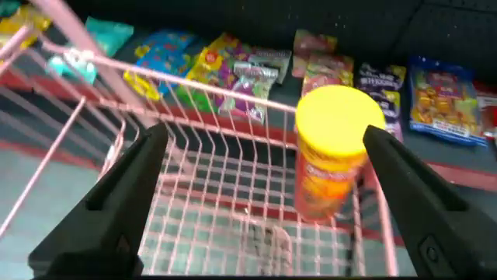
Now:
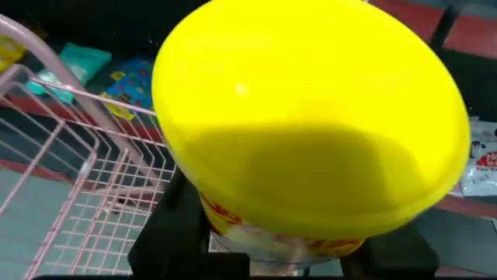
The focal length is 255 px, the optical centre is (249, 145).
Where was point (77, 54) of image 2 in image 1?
[98, 29]
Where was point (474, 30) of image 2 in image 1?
out of view
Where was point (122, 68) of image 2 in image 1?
[146, 42]
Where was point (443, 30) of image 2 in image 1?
out of view
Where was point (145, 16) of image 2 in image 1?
out of view
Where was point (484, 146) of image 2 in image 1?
out of view
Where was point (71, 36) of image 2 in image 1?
[92, 10]
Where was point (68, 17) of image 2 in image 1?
out of view
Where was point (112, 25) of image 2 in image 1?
out of view
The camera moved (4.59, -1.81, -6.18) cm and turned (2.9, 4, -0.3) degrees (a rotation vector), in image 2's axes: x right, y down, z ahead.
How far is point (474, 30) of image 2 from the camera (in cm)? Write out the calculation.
Match in image 1: out of view, so can't triangulate
Depth by eye: about 31.1 cm
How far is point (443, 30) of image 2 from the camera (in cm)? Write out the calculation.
Match in image 1: out of view, so can't triangulate
Depth by eye: about 31.9 cm
